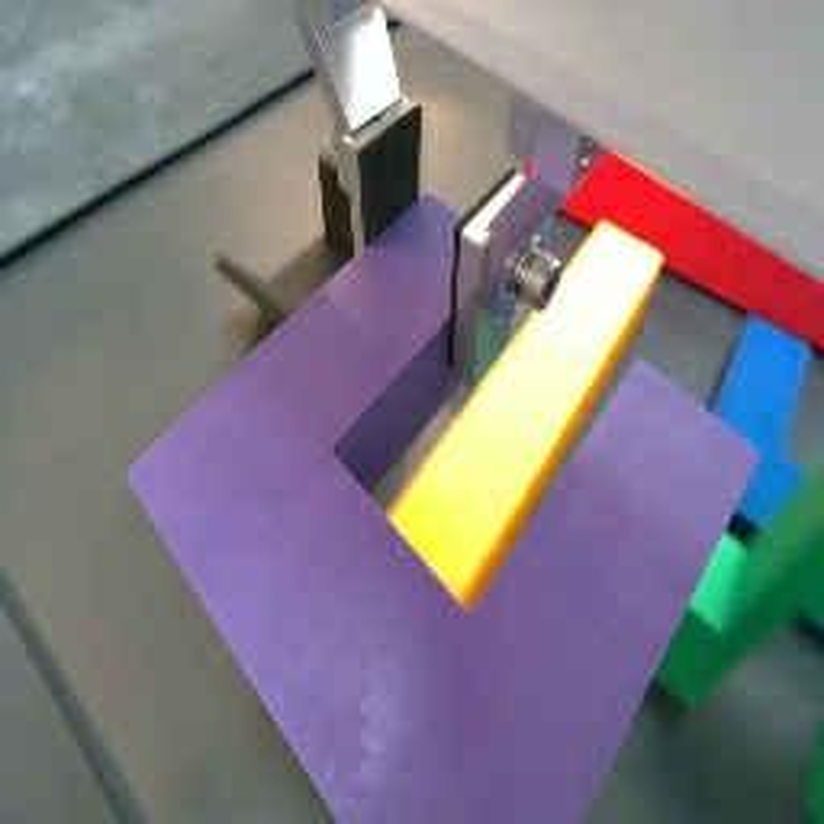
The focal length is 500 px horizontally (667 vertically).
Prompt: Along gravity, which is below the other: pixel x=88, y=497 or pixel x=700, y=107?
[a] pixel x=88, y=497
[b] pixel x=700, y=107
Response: a

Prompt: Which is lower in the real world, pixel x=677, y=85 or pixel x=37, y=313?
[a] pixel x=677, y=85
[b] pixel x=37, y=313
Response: b

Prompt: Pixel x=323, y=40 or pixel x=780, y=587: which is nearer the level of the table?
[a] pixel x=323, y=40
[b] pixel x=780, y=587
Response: b

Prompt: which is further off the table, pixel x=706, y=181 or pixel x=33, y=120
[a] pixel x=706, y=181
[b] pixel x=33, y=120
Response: a

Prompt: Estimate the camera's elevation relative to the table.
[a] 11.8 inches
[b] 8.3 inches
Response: b

